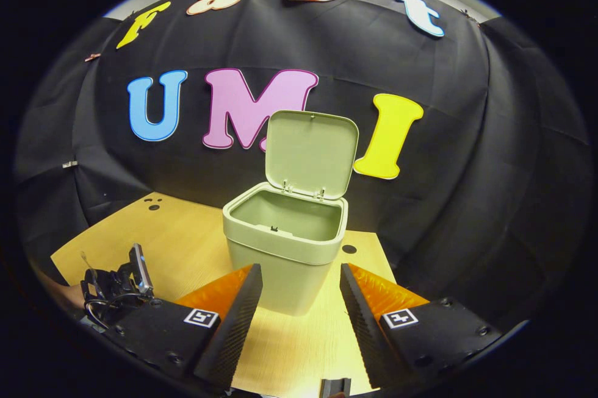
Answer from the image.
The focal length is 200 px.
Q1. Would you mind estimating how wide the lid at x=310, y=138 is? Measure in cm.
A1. around 19.4 centimeters

